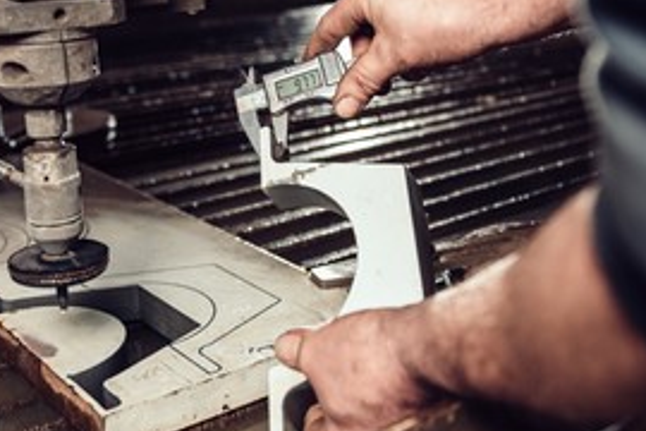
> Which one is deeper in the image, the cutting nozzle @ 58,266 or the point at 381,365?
cutting nozzle @ 58,266
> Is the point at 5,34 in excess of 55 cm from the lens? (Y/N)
Y
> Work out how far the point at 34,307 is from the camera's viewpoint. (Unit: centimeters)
112.5
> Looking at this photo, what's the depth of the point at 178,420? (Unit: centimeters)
99.3
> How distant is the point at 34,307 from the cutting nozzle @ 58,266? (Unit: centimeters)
9.3
